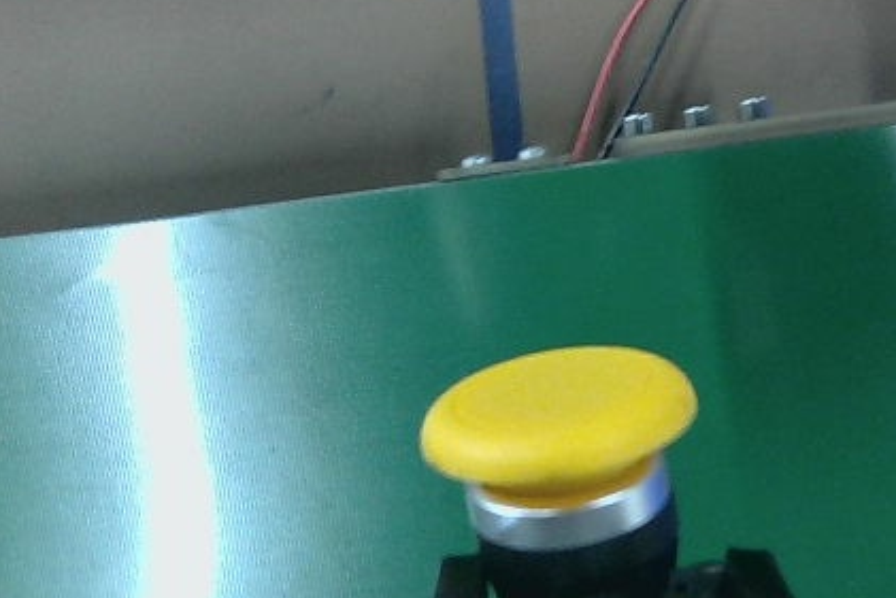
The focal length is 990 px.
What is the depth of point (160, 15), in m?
0.326
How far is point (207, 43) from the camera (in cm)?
32.5
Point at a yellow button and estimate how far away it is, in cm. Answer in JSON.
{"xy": [550, 426], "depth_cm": 15.5}
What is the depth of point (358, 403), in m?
0.254
